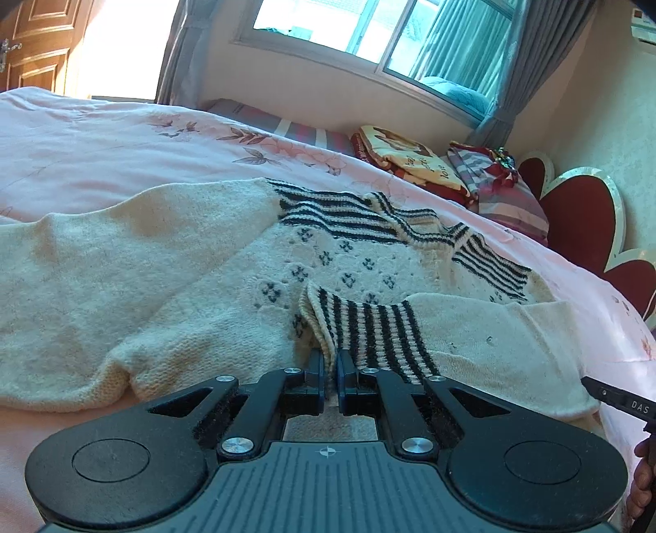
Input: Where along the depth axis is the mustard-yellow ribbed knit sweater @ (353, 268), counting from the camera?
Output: no mustard-yellow ribbed knit sweater in this image
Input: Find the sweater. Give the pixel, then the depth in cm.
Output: (229, 263), 18.4 centimetres
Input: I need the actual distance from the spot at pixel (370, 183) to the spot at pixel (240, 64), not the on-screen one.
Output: around 158.5 centimetres
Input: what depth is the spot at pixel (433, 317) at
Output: around 21.1 centimetres
